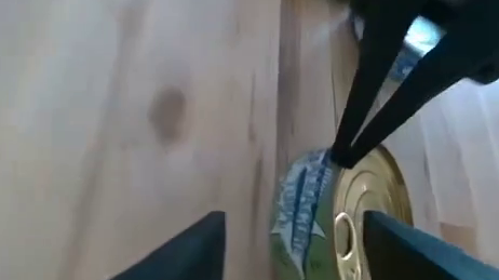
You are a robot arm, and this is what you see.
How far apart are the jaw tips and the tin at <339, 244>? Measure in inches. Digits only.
1.4
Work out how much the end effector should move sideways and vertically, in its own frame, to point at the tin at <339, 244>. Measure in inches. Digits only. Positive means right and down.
0.7, 0.8
